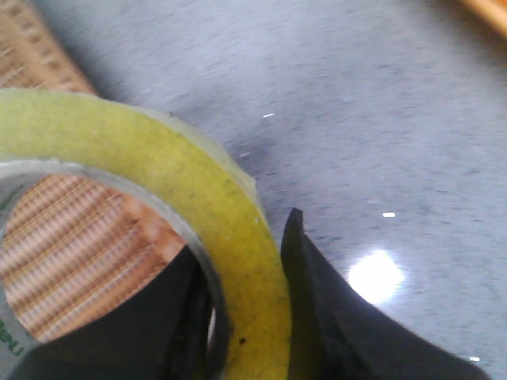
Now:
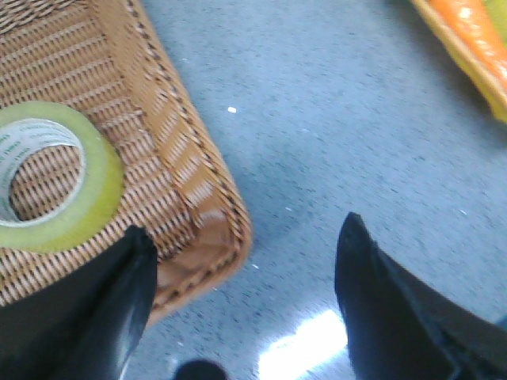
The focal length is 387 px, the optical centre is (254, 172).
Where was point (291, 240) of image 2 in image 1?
hidden
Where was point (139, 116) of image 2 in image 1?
hidden
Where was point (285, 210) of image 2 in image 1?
hidden
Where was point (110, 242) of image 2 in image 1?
hidden
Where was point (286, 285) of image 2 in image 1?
hidden
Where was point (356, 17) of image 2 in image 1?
out of view
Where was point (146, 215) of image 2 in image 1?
hidden
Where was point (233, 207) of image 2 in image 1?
hidden
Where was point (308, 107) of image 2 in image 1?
[320, 127]
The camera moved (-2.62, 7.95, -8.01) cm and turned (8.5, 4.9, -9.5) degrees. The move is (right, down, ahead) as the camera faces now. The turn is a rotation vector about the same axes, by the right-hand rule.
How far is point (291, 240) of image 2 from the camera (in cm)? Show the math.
In image 1: hidden, so can't triangulate
Depth by eye ~ 33.5 cm
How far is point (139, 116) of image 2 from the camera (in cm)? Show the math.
In image 1: hidden, so can't triangulate
Depth by eye ~ 35.1 cm
